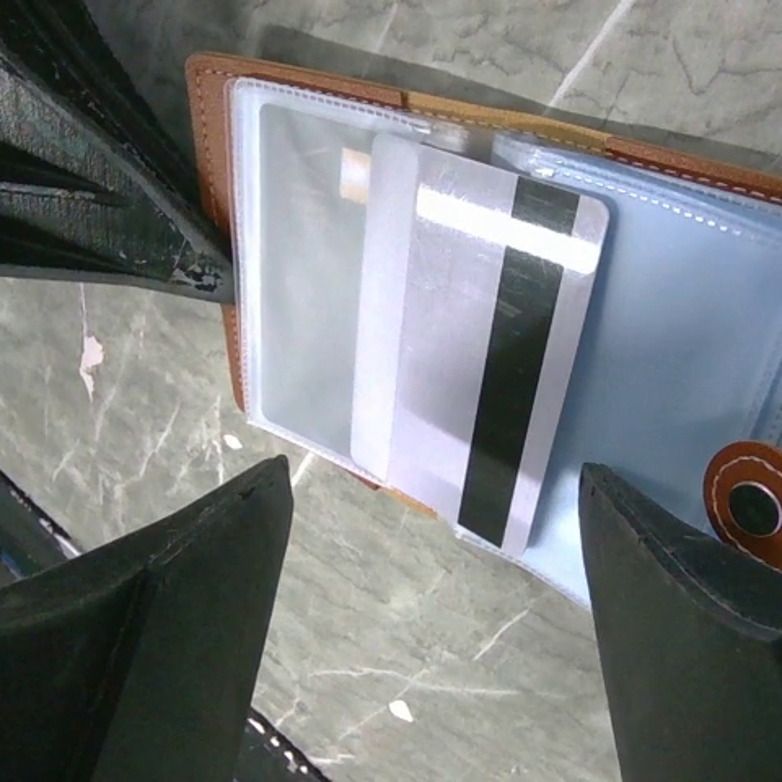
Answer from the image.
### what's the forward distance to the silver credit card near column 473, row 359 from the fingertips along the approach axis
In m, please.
0.019 m

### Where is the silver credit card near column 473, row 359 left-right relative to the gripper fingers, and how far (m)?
0.009 m right

